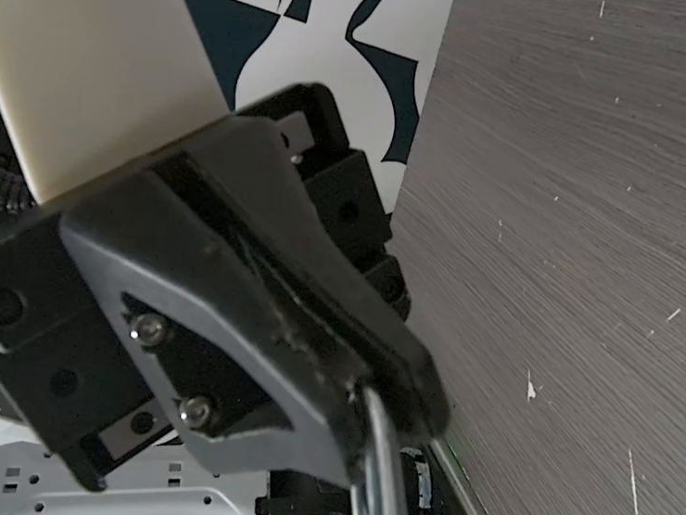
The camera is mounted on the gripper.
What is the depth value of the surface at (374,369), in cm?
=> 10 cm.
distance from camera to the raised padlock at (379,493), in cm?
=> 9 cm.
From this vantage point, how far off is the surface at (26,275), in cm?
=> 13 cm.
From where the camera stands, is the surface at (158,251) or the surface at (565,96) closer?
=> The surface at (158,251).
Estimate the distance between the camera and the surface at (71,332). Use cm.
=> 14 cm.
